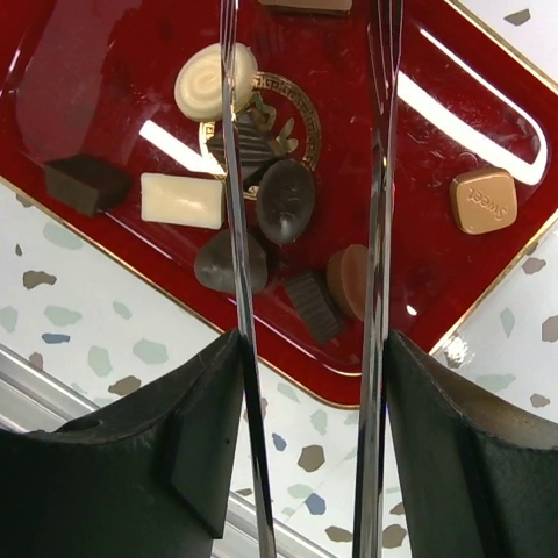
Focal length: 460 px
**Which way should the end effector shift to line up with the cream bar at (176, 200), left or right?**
left

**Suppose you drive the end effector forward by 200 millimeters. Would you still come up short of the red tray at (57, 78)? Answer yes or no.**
No

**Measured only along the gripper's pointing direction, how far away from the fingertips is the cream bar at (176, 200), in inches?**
2.9

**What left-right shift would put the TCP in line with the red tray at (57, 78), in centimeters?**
left by 11.7

